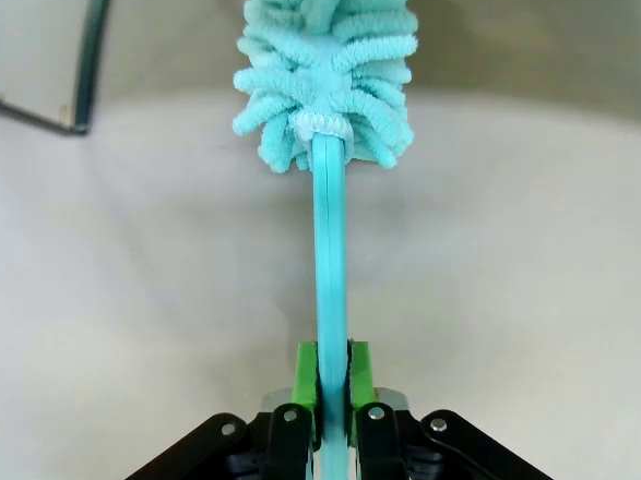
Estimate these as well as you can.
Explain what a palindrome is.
A palindrome is a word or phrase that reads the same forwards and backwards.
From this vantage point, how far off is point (340, 429) in millimetres?
123 mm
How far does the camera sit from point (123, 144) in millimetres?
181 mm
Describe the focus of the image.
Somewhat soft
How much distance separates the camera from point (237, 145) in millimetres?
183 mm
For point (83, 448) and the teal duster seen at (330, 258), whose distance to the camera is larger?
point (83, 448)
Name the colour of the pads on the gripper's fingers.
Bright green
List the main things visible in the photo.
Duster, gripper, pale surface, dark bent edge
